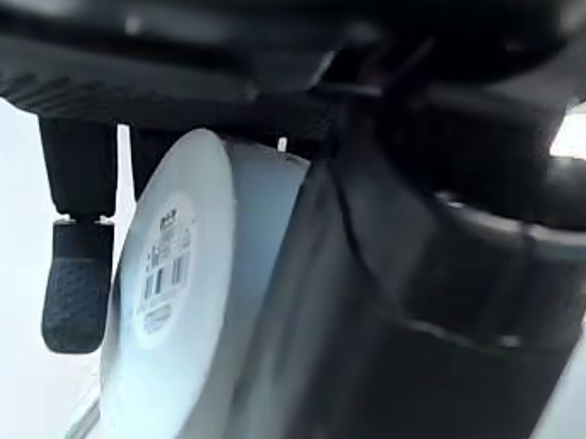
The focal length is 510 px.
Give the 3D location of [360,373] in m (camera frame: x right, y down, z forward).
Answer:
(0.007, 0.016, 0.054)

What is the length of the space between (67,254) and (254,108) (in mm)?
73

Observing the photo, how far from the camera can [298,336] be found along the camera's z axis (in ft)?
0.195

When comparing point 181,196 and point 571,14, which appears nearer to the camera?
point 571,14

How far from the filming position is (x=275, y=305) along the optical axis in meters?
0.065

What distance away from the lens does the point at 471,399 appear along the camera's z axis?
0.178ft

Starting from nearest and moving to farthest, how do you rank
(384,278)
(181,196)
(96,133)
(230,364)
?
1. (384,278)
2. (230,364)
3. (181,196)
4. (96,133)

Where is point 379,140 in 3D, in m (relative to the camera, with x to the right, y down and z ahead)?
(0.009, -0.008, 0.054)

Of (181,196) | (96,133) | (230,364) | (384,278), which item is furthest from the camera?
(96,133)

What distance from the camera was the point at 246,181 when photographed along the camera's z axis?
0.085 meters

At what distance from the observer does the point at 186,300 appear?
87 millimetres

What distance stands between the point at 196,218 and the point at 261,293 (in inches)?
0.96

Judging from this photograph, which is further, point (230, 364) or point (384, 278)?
point (230, 364)

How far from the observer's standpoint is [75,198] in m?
0.145

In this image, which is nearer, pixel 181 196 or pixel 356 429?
pixel 356 429

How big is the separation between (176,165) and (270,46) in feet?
0.212

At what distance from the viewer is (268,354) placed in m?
0.065

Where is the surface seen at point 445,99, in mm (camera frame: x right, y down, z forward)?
(15, -12, 55)

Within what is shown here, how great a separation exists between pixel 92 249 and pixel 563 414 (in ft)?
0.392

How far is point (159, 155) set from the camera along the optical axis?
0.129 meters

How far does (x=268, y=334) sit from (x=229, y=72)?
0.032 metres

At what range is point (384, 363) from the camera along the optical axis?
0.053 meters
